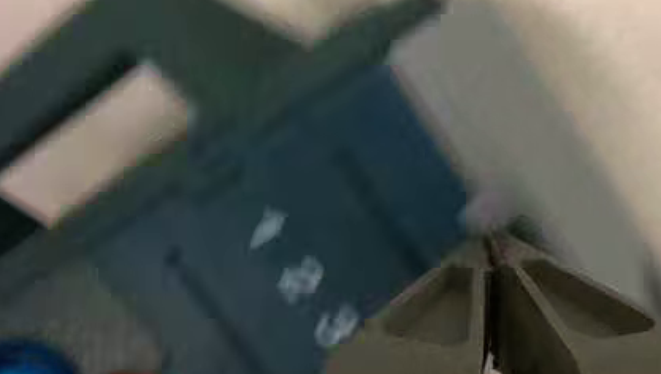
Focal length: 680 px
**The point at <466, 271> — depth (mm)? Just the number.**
112

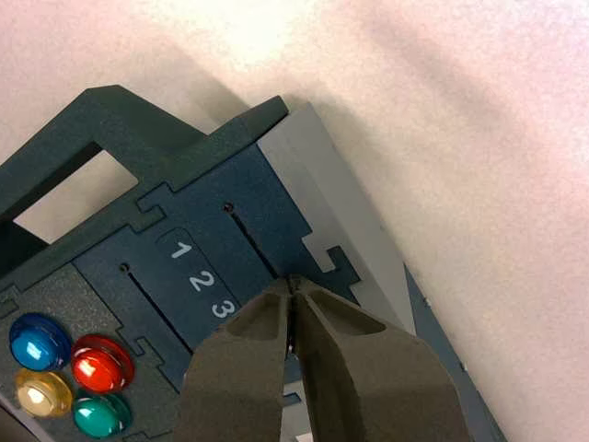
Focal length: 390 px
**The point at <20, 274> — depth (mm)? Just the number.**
171

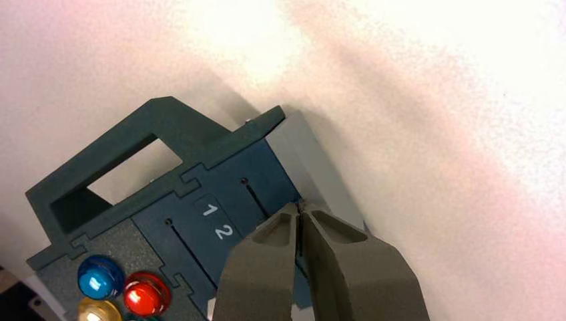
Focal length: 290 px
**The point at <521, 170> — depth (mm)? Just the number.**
211

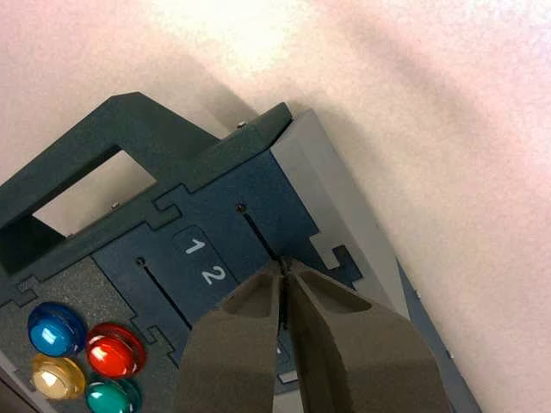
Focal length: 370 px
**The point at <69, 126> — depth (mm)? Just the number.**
241

